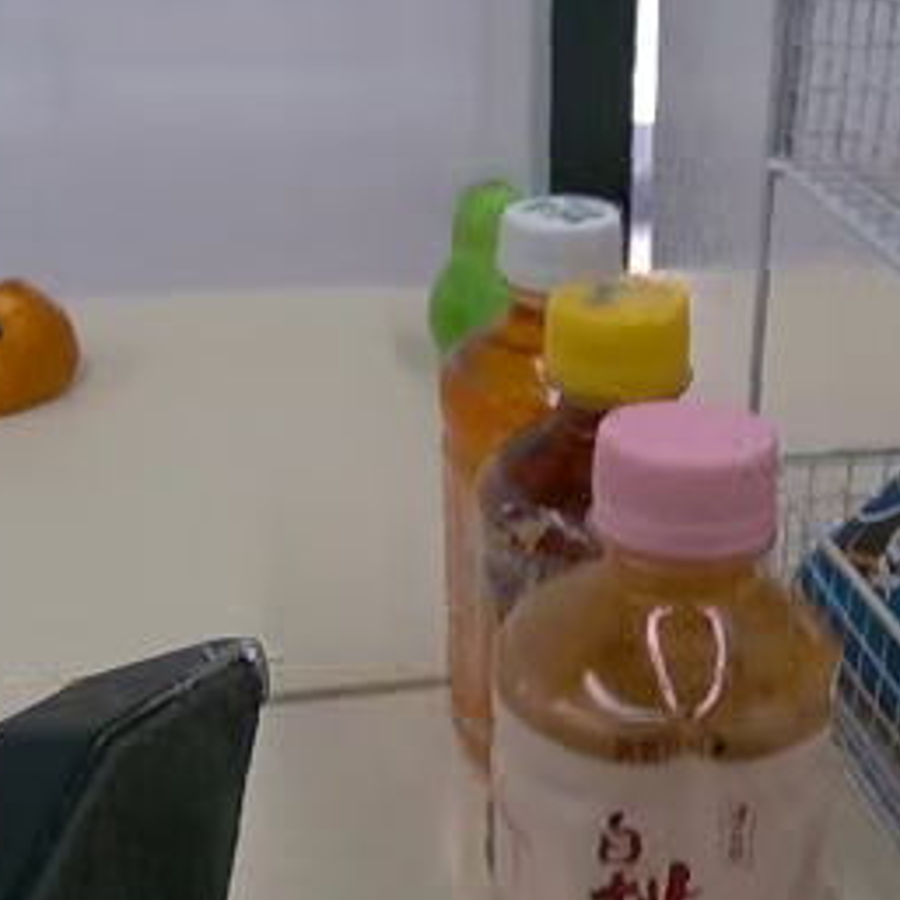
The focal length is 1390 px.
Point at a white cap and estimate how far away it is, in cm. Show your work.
Pixel: (562, 236)
Endpoints: (499, 245), (621, 245)
Size in the image = 621 - 499 = 122 px
Actual size ≈ 2.9 cm
Depth = focal length * actual size / size in the image = 1390 * 2.9 / 122 = 33.0 cm
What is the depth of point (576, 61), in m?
0.846
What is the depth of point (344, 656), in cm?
43.2
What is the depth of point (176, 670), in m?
0.091
